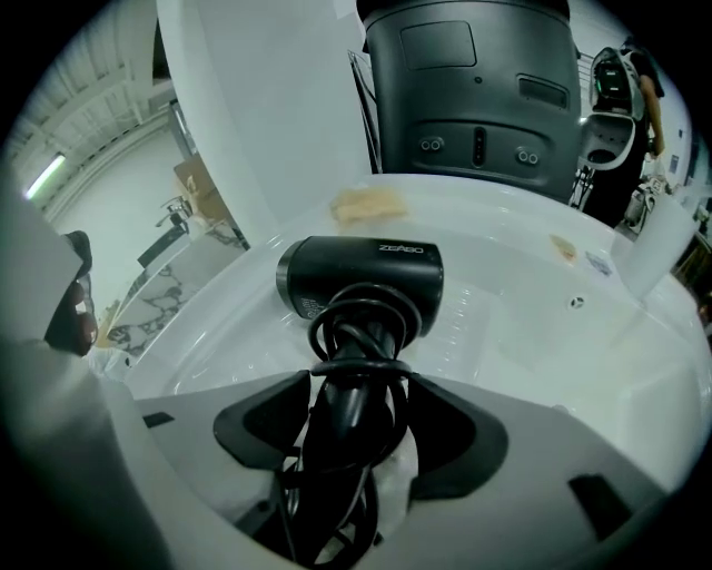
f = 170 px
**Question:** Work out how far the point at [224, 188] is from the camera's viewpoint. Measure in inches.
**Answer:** 9.7 in or so.

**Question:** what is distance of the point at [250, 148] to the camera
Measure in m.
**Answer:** It's about 0.171 m away.

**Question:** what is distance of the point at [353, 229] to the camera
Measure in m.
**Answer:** It's 0.199 m away.

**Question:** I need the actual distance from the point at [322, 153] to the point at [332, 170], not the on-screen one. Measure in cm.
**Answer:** My estimate is 3.5 cm.

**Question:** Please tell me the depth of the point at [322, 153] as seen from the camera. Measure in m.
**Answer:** Around 0.217 m.

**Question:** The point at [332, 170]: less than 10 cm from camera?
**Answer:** no

